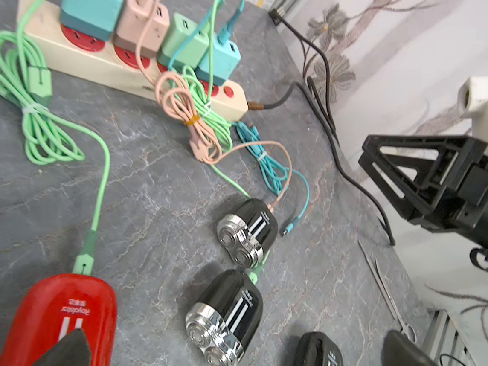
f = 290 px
Are my fingertips within 400 millimetres of the teal charger @ (92, 0)? Reply YES or NO.
Answer:
YES.
Shift needed to aim at the power strip, excluding any forward motion? A rough figure will do. Spell it out.
Answer:
One hundred twenty-five millimetres left, then sixty-one millimetres up.
How far does the hand have to reach forward to get level with the power strip? A rough figure will do. Spell it out.
Answer:
Two hundred twenty-five millimetres.
